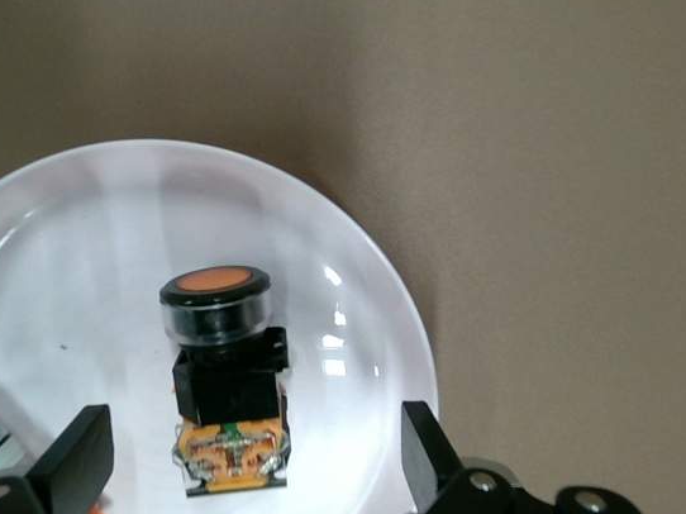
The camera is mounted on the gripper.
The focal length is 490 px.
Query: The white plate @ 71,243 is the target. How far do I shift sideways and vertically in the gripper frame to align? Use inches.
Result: left: 2.5; up: 2.2
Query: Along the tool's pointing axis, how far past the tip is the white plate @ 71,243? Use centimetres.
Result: 1.0
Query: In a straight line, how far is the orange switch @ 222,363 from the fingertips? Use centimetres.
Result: 2.5
